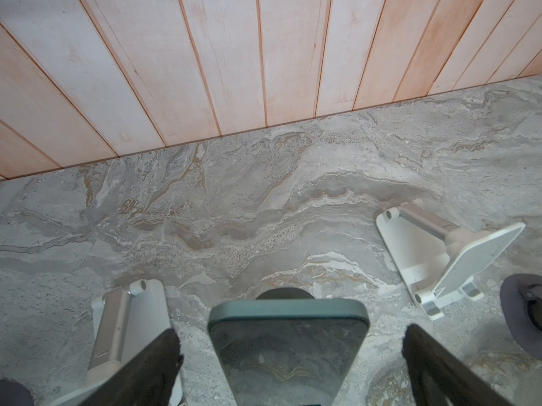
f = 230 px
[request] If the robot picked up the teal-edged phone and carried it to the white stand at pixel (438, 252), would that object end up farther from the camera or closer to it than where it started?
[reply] Farther.
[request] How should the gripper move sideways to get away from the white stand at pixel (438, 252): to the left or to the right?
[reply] Left.
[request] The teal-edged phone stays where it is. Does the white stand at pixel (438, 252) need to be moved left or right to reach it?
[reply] Left.
